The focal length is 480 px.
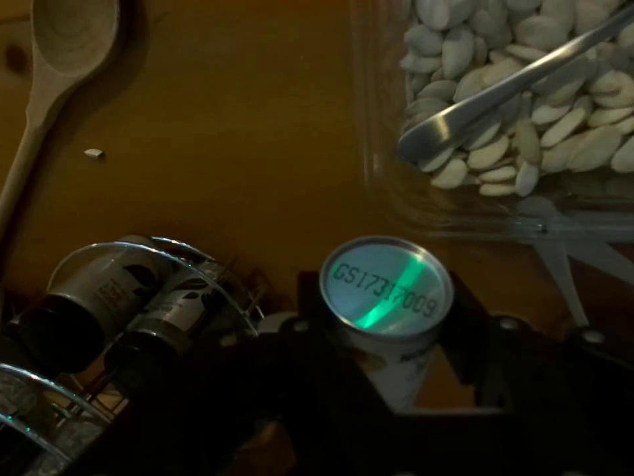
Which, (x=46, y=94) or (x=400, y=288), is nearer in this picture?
(x=400, y=288)

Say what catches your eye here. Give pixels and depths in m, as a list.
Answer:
- bottle (386, 286): 0.144 m

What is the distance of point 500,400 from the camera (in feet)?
0.34

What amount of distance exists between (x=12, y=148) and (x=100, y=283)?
15.2cm

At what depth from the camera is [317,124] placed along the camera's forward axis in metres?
0.27

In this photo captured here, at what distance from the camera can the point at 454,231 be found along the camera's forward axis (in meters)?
0.27

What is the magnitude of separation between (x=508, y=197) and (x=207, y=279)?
166 mm

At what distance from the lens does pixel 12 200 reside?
1.148 ft

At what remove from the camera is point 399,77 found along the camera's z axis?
245mm

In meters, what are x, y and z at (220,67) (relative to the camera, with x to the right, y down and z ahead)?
(-0.054, -0.095, 0.268)

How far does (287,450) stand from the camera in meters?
0.35

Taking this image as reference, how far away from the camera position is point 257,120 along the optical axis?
0.28 metres

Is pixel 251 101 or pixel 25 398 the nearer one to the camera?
pixel 25 398

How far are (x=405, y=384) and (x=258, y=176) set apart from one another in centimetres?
17.4

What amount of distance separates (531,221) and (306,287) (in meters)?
0.12

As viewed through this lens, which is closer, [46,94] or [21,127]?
[46,94]

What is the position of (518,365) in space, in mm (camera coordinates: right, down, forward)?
(42, 27, 103)

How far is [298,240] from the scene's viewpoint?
0.997ft
